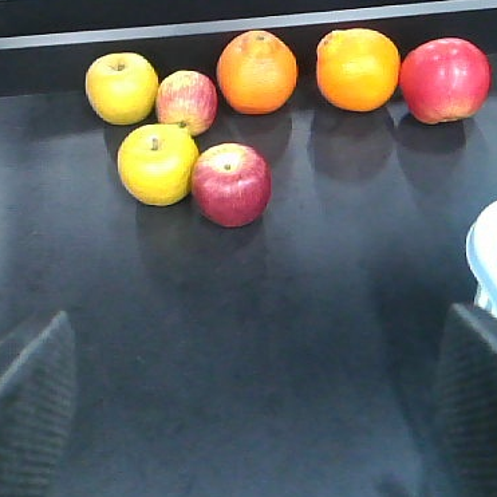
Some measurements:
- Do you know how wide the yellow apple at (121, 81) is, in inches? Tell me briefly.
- The real width of the yellow apple at (121, 81) is roughly 3.0 in.
